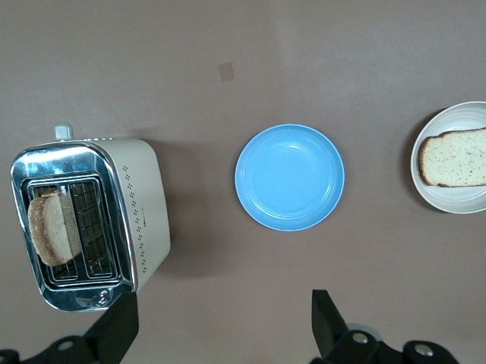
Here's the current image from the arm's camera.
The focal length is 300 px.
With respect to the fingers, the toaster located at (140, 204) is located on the left.
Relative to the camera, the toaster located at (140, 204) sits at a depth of forty-five centimetres.
